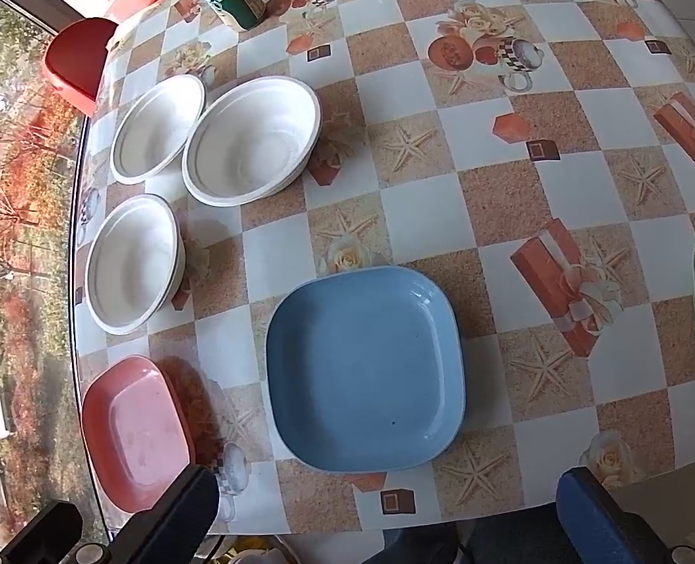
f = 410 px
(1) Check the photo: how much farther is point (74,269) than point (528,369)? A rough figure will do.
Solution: 159 mm.
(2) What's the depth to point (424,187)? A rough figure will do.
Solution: 310 mm.
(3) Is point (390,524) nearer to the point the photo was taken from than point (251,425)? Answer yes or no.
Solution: Yes.
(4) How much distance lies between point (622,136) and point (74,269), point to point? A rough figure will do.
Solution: 586 mm.
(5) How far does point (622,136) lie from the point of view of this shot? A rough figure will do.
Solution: 269 mm.
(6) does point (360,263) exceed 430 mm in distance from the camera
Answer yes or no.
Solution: No.
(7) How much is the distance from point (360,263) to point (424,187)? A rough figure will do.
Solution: 78 mm.
